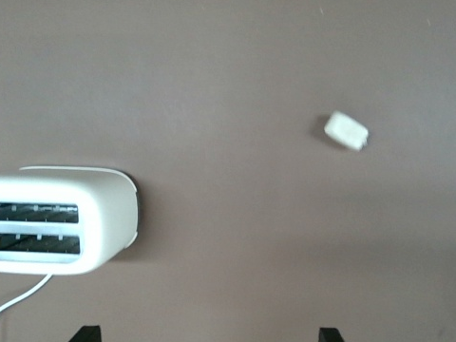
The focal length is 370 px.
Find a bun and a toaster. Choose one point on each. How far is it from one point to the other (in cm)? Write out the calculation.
Bun: at (347, 129), depth ≈ 54.6 cm
Toaster: at (40, 223), depth ≈ 49.9 cm
Offset in the image plane ≈ 45.3 cm
Depth offset = 54.6 - 49.9 = 4.7 cm
Distance = √(offset in the image plane² + depth offset²) = √(45.3² + 4.7²) = 45.5 cm
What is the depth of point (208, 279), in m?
0.64
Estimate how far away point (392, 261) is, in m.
0.62
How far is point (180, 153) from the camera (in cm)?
60.5
